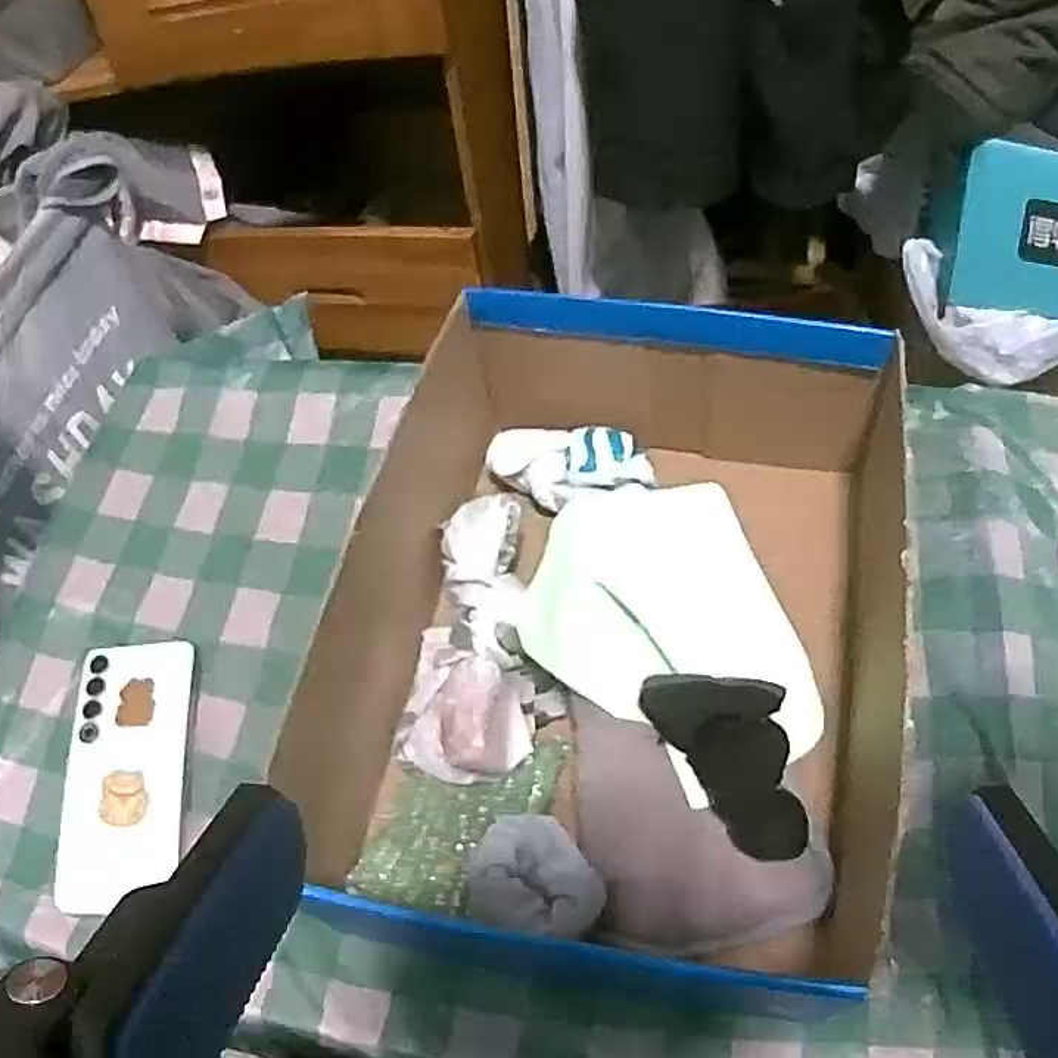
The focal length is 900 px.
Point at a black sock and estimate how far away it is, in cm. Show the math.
Location: (724, 753)
Opposite edges: (706, 677), (743, 852)
Apparent size = √((743 - 706)² + (852 - 677)²) = 179 px
Real size ≈ 7.5 cm
Depth = focal length · real size / apparent size = 900 · 7.5 / 179 = 37.7 cm
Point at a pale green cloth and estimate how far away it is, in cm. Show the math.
Location: (657, 598)
Opposite edges: (547, 543), (814, 676)
Apparent size = √((814 - 547)² + (676 - 543)²) = 298 px
Real size ≈ 13.6 cm
Depth = focal length · real size / apparent size = 900 · 13.6 / 298 = 41.1 cm
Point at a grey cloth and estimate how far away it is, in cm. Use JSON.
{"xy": [672, 849], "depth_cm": 36.8}
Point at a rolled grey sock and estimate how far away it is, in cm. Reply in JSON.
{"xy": [535, 874], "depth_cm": 34.2}
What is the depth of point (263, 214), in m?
0.993
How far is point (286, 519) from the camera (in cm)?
52.1
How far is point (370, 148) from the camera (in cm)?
115.4
